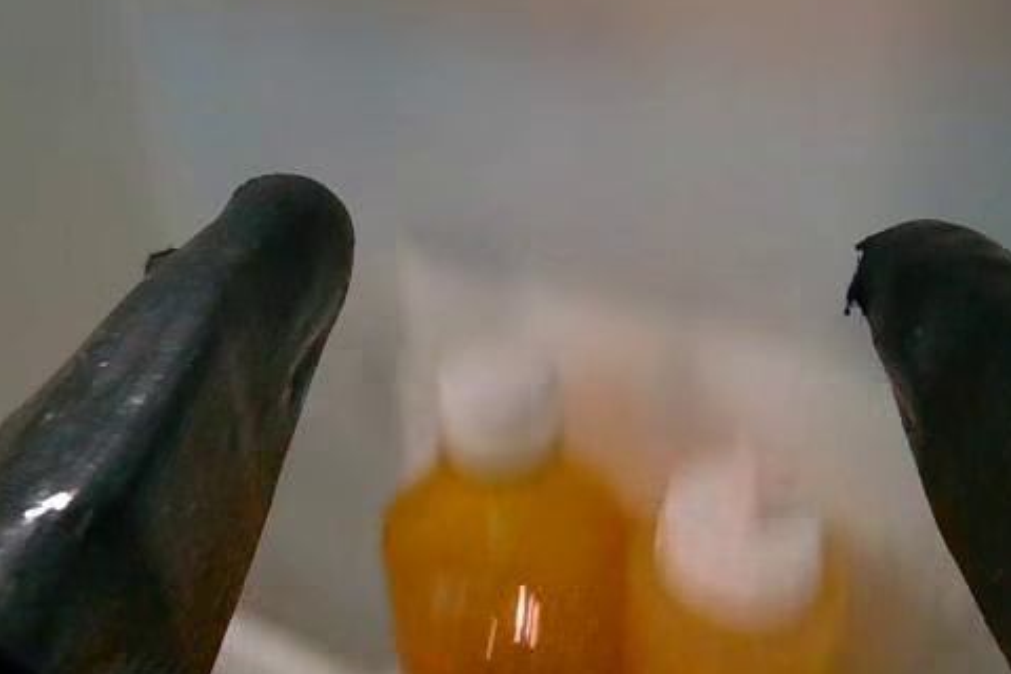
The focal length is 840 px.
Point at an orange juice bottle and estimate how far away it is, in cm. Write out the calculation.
Pixel: (738, 592)
Endpoints: (630, 587), (845, 587)
Apparent size = 845 − 630 = 215 px
Actual size ≈ 4.3 cm
Depth = focal length × actual size / apparent size = 840 × 4.3 / 215 = 16.8 cm
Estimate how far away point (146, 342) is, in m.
0.06
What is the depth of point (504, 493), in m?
0.18
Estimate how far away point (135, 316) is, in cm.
6.6
